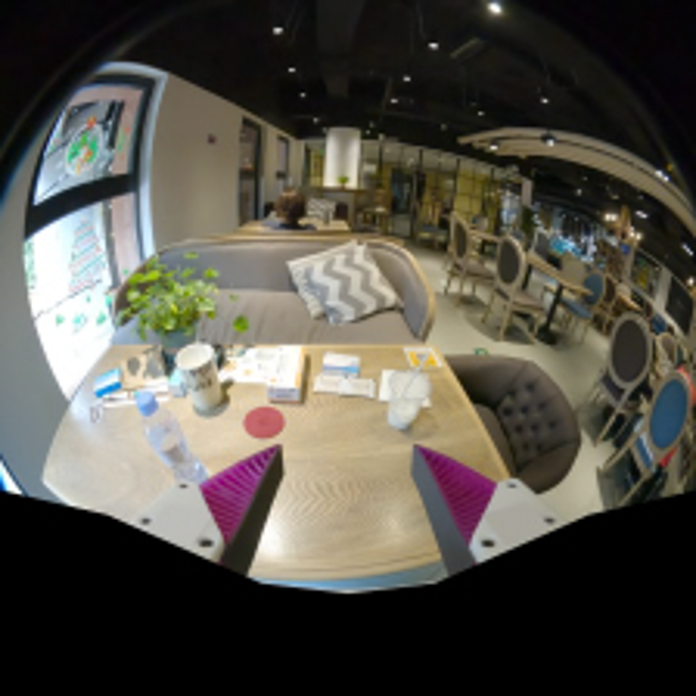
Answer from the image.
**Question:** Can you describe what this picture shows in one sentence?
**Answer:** A two-fingered gripper with purple pads reaches over a wooden café table holding cups, a bottle, small boxes and a plant, with a sofa and more seating beyond.

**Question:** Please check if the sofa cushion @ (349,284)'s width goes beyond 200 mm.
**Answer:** yes

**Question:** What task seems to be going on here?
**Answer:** A gripper appears to be getting ready to handle items on a café table.

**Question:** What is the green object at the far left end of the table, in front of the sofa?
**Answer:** A leafy potted plant

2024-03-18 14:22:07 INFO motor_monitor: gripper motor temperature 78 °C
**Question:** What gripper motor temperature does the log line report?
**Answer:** 78 °C

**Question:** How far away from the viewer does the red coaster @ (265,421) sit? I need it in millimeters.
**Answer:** 553 mm

